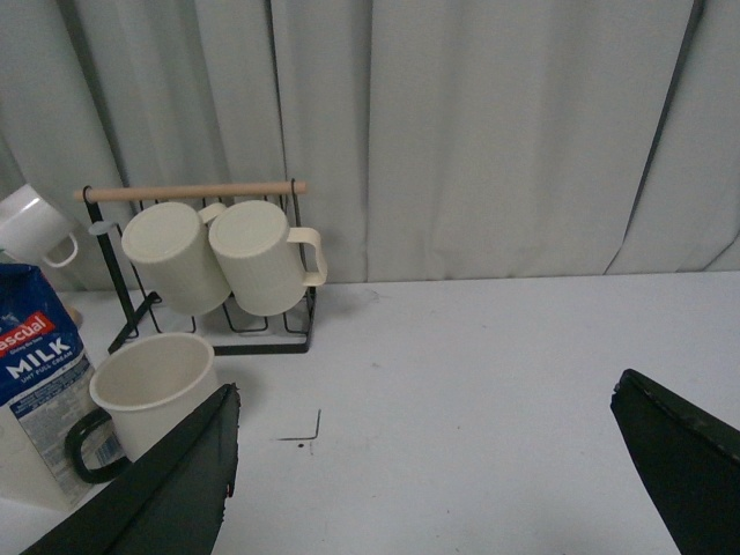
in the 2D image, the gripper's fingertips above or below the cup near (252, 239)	below
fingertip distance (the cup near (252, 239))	36.0 cm
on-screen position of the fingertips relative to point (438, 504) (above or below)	above
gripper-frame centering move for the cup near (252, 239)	left: 12.0 cm, down: 11.3 cm
